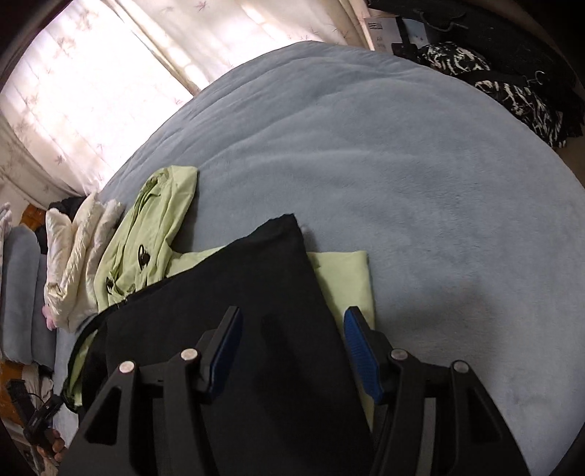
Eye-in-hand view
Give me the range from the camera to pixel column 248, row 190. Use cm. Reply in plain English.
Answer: It's about 24.1 centimetres away.
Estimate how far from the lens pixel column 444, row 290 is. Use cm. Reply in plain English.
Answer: Roughly 11.3 centimetres from the viewpoint.
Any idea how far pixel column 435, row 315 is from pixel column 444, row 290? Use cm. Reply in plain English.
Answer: approx 1.6 centimetres
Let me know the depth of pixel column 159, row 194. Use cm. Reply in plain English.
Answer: The depth is 35.1 centimetres.
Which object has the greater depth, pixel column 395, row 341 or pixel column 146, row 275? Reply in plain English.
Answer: Pixel column 146, row 275 is deeper.
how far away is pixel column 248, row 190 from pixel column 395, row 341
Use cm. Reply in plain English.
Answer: Just about 20.7 centimetres.
